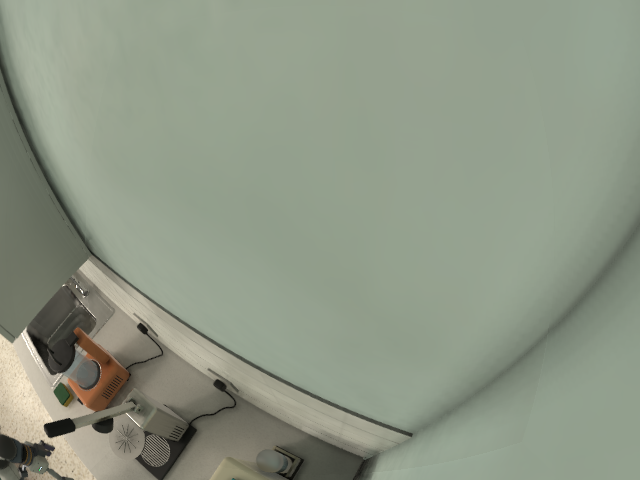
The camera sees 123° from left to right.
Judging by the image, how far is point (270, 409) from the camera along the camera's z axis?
0.75 m

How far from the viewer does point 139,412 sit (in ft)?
1.98

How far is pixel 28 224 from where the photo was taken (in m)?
0.43

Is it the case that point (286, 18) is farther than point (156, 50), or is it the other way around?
point (156, 50)

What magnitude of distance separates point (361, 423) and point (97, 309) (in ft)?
4.36

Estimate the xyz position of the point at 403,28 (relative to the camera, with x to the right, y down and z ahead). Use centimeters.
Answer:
(2.6, -6.7, 7.5)

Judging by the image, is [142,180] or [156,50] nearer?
[156,50]

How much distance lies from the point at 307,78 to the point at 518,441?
0.634ft

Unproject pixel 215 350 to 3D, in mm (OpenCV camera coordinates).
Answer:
(-190, 201, 495)

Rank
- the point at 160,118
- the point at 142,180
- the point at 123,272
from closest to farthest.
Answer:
the point at 160,118 → the point at 142,180 → the point at 123,272

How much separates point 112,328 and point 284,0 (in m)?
1.41

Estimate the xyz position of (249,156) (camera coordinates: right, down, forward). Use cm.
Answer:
(-3.6, -4.2, 14.5)

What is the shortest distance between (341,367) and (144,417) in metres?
0.68

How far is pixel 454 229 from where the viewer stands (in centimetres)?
11.7

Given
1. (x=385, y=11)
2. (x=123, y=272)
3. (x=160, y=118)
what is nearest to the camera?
(x=385, y=11)

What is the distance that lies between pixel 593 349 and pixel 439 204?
92 millimetres

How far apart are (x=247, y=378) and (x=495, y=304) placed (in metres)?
0.53

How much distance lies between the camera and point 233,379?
65.2 centimetres

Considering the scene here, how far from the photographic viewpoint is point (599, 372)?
0.225ft

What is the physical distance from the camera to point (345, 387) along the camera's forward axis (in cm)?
31.6

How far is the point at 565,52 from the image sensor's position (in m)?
0.05

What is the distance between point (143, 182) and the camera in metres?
0.22

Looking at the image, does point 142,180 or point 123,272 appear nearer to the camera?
point 142,180
